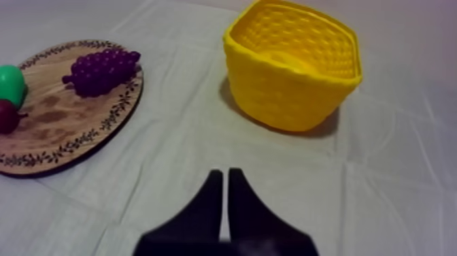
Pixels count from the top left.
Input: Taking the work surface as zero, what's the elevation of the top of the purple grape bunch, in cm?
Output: 4.9 cm
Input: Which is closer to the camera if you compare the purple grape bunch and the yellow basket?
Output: The purple grape bunch
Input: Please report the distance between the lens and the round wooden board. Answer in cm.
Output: 30.4 cm
